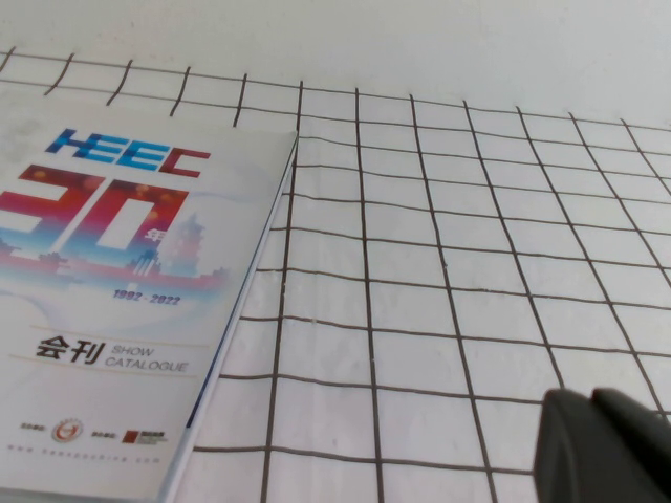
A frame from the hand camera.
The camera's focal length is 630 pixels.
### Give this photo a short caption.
Catalogue on a white gridded surface

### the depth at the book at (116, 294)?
It's about 32.2 centimetres away.

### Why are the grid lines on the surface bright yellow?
They're dark, not yellow

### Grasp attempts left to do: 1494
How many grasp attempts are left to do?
1494 grasp attempts

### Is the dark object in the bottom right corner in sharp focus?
No, it's blurry

